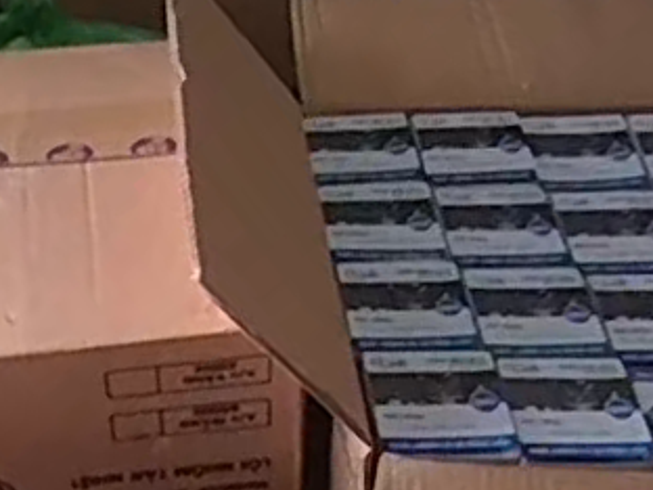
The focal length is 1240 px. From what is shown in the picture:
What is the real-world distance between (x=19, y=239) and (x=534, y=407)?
337 mm

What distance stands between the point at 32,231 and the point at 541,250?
0.357m

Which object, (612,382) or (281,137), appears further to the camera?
(281,137)

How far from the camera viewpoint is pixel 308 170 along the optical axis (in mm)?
918

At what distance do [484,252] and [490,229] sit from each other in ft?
0.086

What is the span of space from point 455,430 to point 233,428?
14.4cm

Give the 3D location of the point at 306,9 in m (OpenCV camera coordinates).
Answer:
(-0.018, -0.209, 1.105)

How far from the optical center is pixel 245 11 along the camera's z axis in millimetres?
1459

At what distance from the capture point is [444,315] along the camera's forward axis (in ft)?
2.679

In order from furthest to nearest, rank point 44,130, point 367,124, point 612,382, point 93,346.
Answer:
point 367,124
point 44,130
point 612,382
point 93,346

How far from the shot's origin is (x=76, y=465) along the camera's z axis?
0.781 m

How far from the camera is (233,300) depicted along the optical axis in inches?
24.41

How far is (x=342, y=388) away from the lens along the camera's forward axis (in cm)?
69.0

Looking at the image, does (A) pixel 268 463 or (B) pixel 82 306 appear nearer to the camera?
(B) pixel 82 306

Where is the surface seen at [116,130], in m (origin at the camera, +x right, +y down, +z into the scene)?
(-0.149, -0.081, 0.870)

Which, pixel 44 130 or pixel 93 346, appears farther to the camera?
pixel 44 130

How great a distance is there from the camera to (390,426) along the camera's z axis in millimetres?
736

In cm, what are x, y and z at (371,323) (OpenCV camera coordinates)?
(2.9, 5.1, 80.8)

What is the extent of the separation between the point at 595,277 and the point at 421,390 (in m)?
0.180

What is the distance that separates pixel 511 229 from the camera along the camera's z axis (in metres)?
0.899

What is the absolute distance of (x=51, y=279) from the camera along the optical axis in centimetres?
75.1

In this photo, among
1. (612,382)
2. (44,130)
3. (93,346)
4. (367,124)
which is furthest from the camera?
(367,124)

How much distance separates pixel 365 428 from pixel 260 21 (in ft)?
2.754
